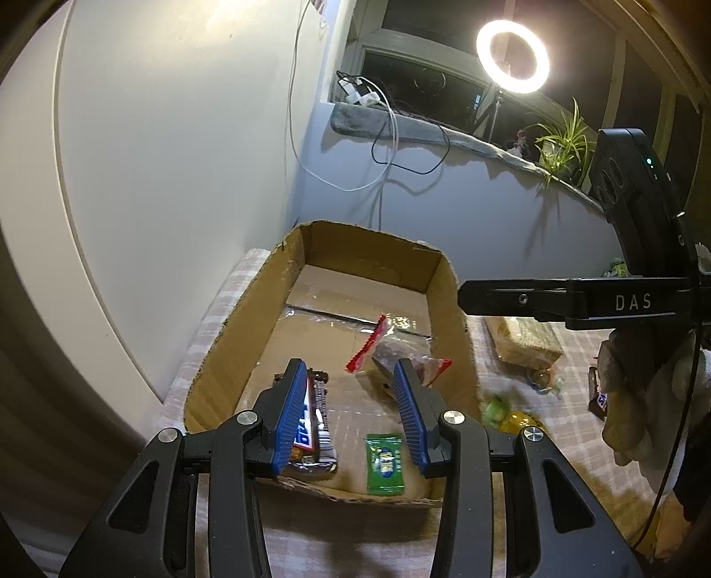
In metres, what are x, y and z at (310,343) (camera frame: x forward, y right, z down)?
(0.247, -0.036, 0.044)

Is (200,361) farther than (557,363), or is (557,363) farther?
(557,363)

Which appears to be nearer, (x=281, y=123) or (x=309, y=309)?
(x=309, y=309)

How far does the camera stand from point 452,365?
8.31 inches

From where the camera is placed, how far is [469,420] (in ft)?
0.241

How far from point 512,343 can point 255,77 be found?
40.3 centimetres

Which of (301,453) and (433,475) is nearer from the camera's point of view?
(433,475)

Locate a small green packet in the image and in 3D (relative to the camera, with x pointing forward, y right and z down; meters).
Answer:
(384, 463), at (0.163, 0.024, 0.116)

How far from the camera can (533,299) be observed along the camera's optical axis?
0.104 meters

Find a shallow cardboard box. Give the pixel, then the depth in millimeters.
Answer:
(240, 320), 186 millimeters

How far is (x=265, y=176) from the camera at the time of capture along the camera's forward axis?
14.48 inches

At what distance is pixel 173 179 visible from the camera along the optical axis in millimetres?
158

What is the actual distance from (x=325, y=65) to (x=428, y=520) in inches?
30.86

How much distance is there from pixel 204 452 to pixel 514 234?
0.878 metres

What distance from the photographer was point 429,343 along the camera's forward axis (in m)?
0.270

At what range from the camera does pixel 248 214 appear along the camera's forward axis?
342 mm

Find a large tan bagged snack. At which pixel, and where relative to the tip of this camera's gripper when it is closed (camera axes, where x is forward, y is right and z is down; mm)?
(522, 337), offset (114, 182, 10)

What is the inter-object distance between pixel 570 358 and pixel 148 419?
497 mm

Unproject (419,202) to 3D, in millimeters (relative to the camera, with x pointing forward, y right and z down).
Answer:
(687, 186, -247)

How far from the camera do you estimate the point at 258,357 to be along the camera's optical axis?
219 mm
